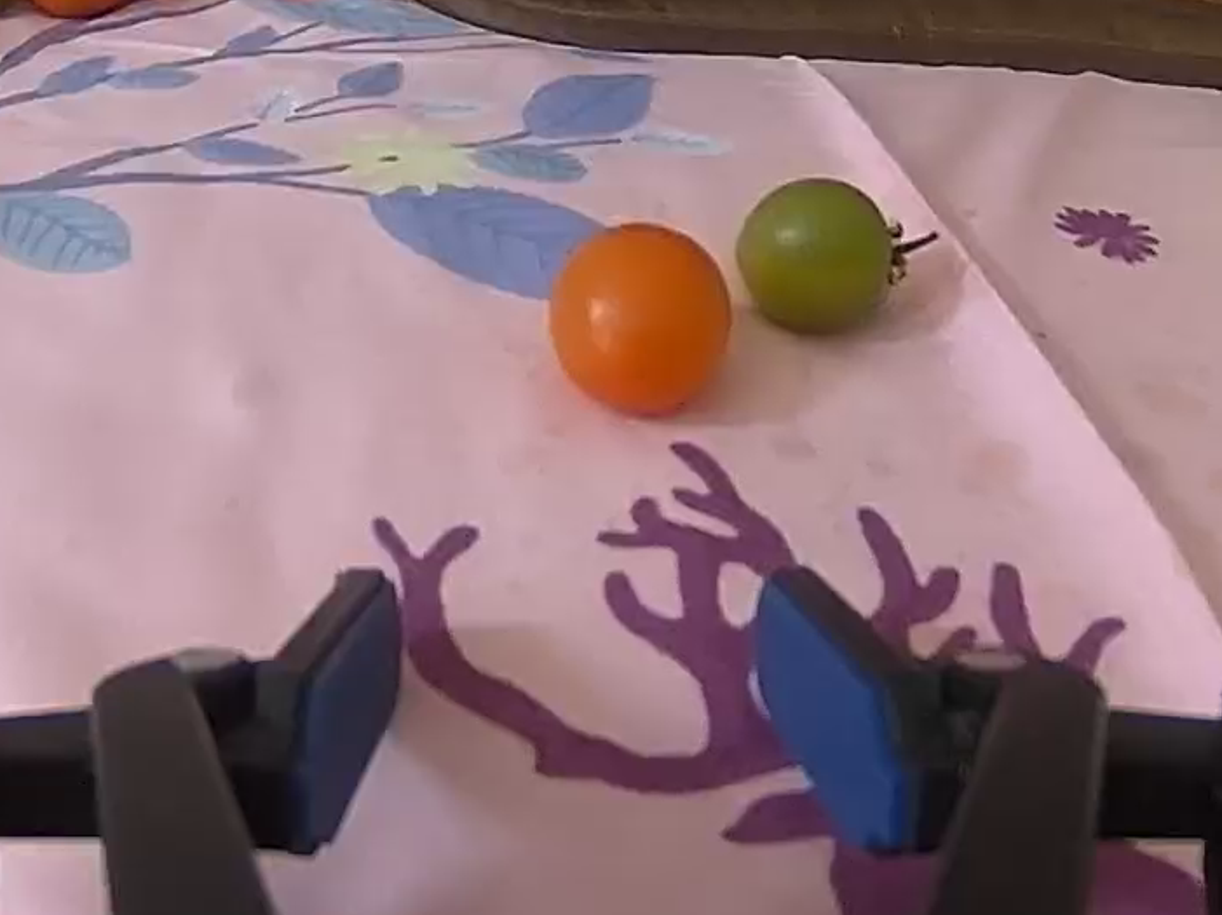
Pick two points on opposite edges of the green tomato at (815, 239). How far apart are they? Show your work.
Real size ≈ 2.9 cm
Opposite edges: (815, 178), (815, 337)
Apparent size = 337 − 178 = 159 px
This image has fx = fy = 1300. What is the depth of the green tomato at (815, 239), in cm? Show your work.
Depth = focal length × real size ÷ apparent size = 1300 × 2.9 ÷ 159 = 23.7 cm
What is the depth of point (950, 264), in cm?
25.5
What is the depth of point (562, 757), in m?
0.156
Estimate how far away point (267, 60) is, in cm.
33.5
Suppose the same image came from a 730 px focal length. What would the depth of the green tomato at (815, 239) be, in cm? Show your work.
Depth = focal length × real size ÷ apparent size = 730 × 2.9 ÷ 159 = 13.3 cm
